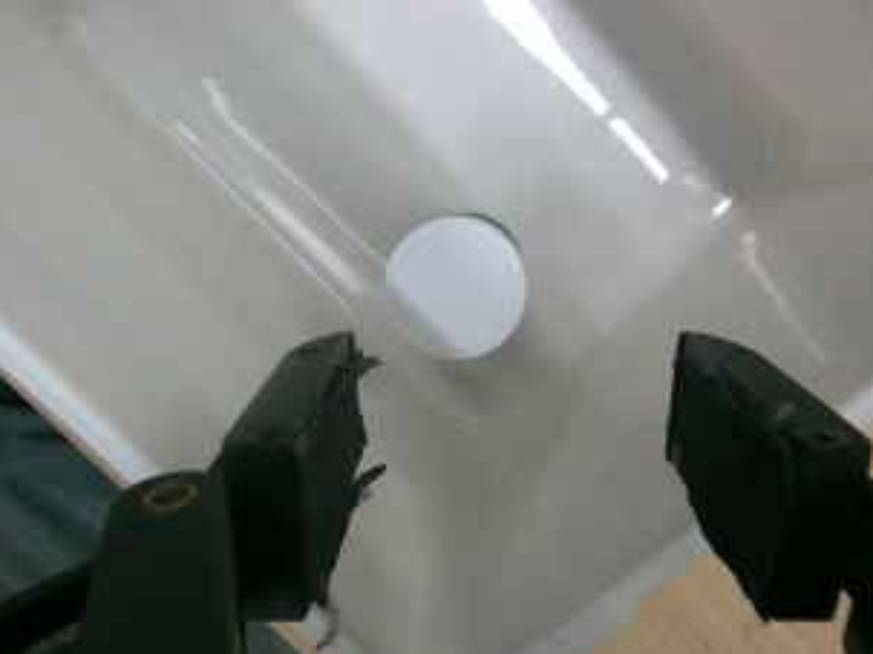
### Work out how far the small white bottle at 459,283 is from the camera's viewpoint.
173 mm

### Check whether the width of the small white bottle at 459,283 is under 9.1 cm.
yes

